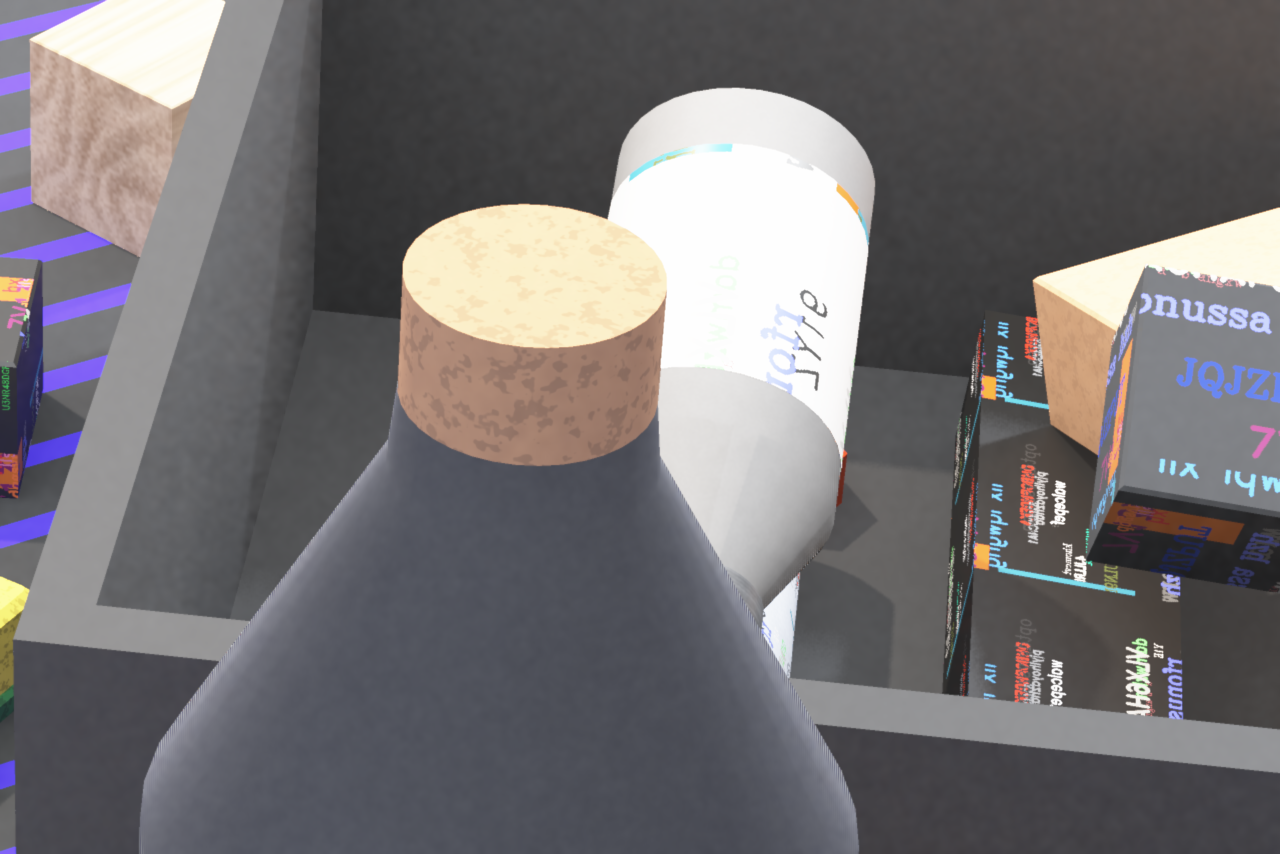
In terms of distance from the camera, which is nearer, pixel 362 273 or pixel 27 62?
pixel 362 273

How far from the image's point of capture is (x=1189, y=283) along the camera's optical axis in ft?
2.830

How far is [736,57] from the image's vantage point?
1029mm

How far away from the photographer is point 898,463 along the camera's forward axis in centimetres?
104.0

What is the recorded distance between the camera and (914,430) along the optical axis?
1.051 m

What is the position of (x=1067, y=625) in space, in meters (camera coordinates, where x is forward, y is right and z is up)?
(0.932, 0.086, -0.040)

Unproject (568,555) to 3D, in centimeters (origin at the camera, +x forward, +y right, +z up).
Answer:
(52.4, -0.8, -1.5)

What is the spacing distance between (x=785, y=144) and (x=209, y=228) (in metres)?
0.113

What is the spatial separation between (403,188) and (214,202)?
16.7 cm

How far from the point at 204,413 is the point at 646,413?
38.5 centimetres

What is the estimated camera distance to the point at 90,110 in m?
1.084

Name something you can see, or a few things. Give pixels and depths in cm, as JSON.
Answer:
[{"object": "bottle", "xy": [753, 314], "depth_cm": 86.8}]

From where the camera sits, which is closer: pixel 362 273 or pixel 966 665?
pixel 966 665

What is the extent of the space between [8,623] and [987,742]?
0.250m

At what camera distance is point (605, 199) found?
1053 millimetres

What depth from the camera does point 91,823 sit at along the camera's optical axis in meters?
0.794

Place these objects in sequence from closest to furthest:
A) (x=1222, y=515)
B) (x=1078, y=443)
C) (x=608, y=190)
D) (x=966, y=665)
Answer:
(x=1222, y=515), (x=966, y=665), (x=1078, y=443), (x=608, y=190)

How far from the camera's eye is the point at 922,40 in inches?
40.26
